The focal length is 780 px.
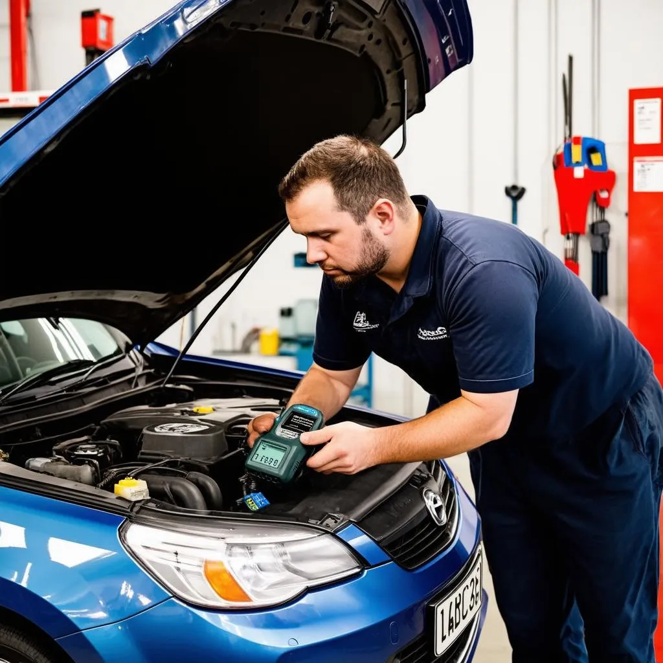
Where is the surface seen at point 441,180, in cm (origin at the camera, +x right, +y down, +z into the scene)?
(75, -103, 529)

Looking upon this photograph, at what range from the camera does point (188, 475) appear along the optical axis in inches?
65.5

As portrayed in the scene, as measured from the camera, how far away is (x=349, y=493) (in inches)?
64.2

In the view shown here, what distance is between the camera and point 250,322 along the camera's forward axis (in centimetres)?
558

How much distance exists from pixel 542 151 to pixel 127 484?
168 inches

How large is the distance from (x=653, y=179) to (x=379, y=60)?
3.00 metres

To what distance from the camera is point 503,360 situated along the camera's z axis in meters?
1.44

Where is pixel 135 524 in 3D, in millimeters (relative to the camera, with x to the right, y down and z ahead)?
(-343, 337, 1357)

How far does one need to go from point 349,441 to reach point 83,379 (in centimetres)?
94

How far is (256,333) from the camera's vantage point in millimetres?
5527

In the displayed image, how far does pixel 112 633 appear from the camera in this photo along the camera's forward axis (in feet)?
4.16

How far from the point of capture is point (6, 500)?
55.2 inches

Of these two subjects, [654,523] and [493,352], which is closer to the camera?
[493,352]

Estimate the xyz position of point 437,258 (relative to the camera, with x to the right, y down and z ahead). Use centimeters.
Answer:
(21, -15, 157)

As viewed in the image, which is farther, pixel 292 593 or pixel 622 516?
pixel 622 516

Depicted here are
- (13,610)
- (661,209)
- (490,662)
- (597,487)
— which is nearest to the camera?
(13,610)

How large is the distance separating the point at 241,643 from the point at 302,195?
80cm

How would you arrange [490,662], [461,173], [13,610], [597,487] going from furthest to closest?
[461,173] → [490,662] → [597,487] → [13,610]

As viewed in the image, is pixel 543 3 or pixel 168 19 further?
pixel 543 3

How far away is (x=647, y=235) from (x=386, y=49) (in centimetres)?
307

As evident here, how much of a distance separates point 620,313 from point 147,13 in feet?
12.7

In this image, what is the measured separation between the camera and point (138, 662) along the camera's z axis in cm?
126

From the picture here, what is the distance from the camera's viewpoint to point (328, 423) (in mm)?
2143
